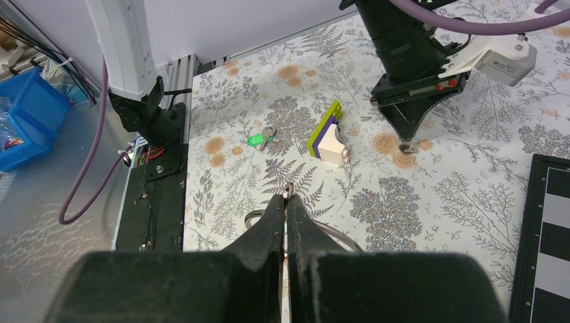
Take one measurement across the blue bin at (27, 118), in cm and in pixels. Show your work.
Physical size: about 13.5 cm
Edge pixels: (7, 119), (64, 119)
Size in the image = 64 - 7 = 57 px
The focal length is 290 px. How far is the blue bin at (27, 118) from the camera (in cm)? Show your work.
Distance = focal length * physical size / size in the image = 290 * 13.5 / 57 = 68.7 cm
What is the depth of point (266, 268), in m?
0.042
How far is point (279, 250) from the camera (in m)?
0.080
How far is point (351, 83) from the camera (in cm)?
53.5
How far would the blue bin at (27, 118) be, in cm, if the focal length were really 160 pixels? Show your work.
Distance = focal length * physical size / size in the image = 160 * 13.5 / 57 = 37.9 cm
